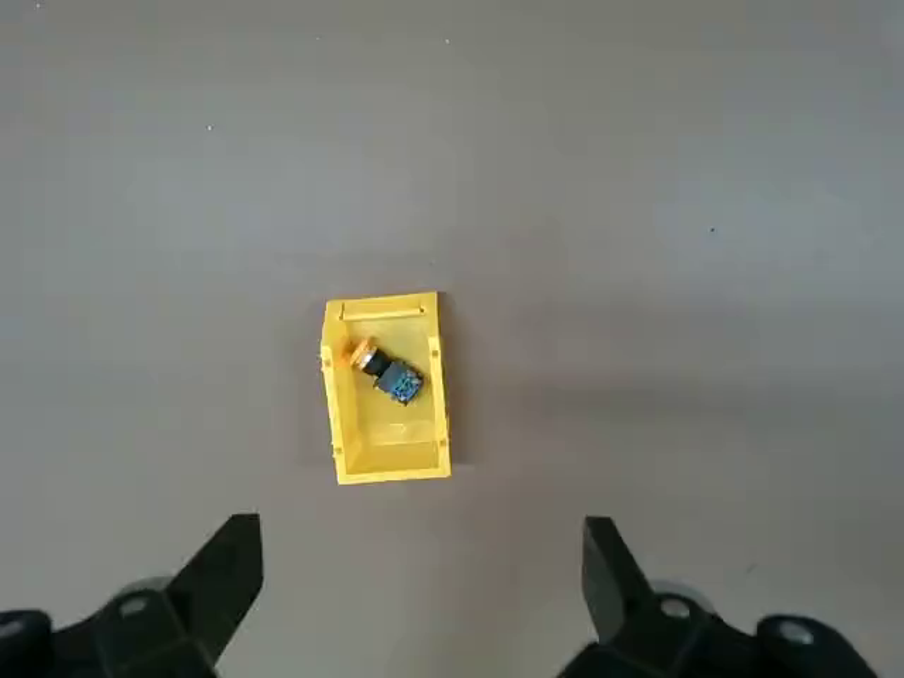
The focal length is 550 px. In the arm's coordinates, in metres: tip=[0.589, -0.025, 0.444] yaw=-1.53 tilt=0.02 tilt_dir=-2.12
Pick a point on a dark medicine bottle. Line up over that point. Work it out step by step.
Dark medicine bottle: pixel (384, 370)
Spot straight below the gripper: (448, 337)
Gap right in the image ≈ -0.066 m
Gap up in the image ≈ -0.032 m
Image right, in the arm's axes = (cos(yaw), sin(yaw)) = (cos(-1.53), sin(-1.53)) = (0.041, -0.999)
Image up, in the arm's axes = (-sin(yaw), cos(yaw)) = (0.999, 0.041)
Move = gap right × image right + gap up × image up = -0.066 × (0.041, -0.999) + (-0.032) × (0.999, 0.041) = (-0.035, 0.065) m
New position = tip + move = (0.589, -0.025) + (-0.035, 0.065) = (0.554, 0.040) m
Length of the move = √((-0.035)² + 0.065²) = 0.074 m
Lined up to begin with (within 0.02 m)? 0.074 ≥ 0.02, so no
